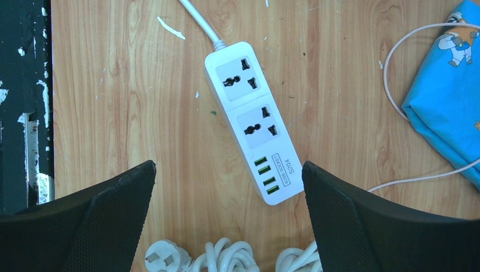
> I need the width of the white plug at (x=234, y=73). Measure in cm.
about 4.9 centimetres
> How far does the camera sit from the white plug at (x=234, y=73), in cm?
about 22.8 centimetres
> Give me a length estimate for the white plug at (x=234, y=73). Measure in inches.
about 6.2 inches
